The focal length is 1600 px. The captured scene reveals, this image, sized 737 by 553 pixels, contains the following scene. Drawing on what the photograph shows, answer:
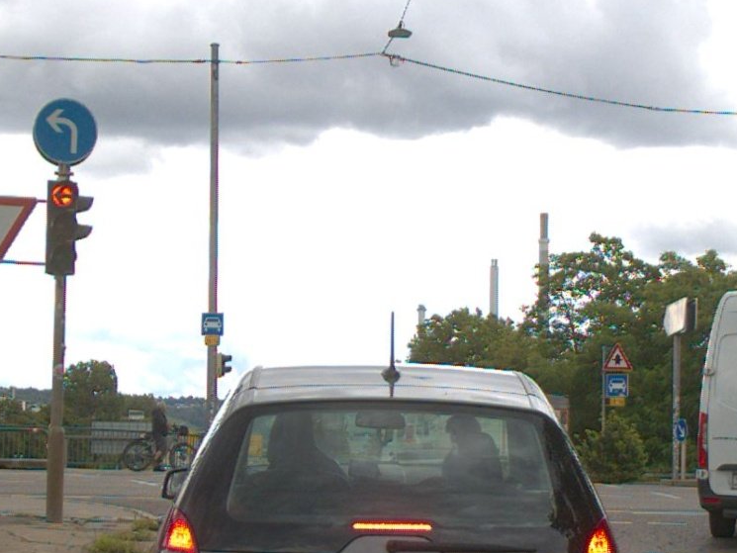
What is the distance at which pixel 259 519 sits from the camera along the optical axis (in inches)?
206

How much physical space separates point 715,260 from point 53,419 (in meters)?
31.2

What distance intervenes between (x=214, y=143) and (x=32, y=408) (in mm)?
11430

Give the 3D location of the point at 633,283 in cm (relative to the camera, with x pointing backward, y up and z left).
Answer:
(-7224, -28, -1204)

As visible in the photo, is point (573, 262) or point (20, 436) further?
point (573, 262)

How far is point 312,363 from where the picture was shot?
6.32m

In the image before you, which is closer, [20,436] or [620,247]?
[20,436]

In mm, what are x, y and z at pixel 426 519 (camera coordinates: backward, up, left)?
(-5387, -788, -197)

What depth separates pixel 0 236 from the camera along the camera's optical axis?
49.7 ft

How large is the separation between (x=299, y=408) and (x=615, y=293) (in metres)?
68.0

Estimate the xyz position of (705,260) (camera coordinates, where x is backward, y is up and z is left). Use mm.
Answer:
(-61300, 574, -12975)

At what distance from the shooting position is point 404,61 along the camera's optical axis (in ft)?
122

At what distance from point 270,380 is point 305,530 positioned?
65 centimetres

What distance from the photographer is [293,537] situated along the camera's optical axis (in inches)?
201

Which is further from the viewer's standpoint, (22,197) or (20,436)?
(20,436)

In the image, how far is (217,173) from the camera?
46.8 meters

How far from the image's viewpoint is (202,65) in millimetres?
47067

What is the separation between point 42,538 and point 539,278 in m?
64.4

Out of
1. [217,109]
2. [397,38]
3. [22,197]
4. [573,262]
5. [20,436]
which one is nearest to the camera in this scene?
[22,197]

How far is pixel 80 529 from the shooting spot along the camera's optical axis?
47.7 ft

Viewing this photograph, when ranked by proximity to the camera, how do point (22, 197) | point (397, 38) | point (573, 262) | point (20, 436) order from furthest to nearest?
point (573, 262), point (20, 436), point (397, 38), point (22, 197)

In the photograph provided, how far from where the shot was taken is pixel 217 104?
47.0 meters

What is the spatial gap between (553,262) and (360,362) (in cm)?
7148
